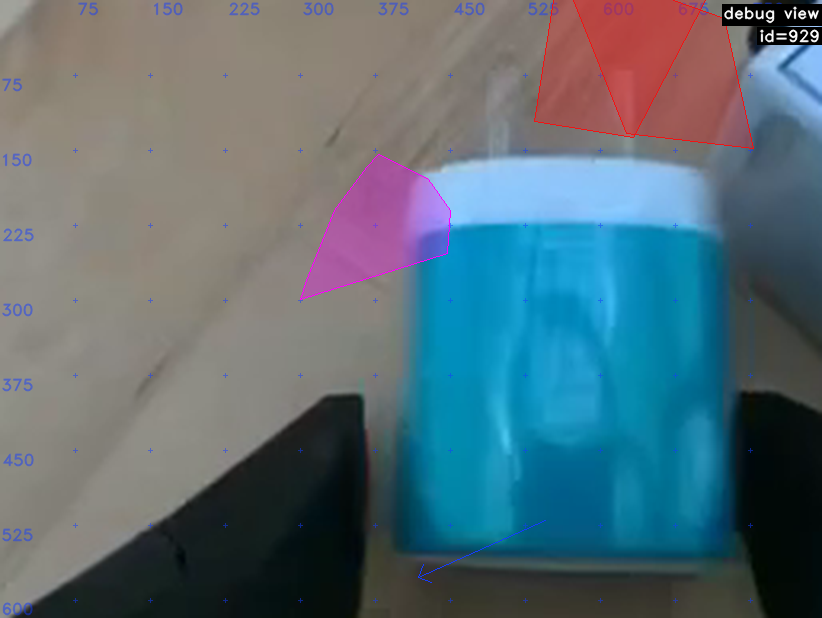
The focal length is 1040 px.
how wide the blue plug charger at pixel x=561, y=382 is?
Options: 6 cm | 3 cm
3 cm

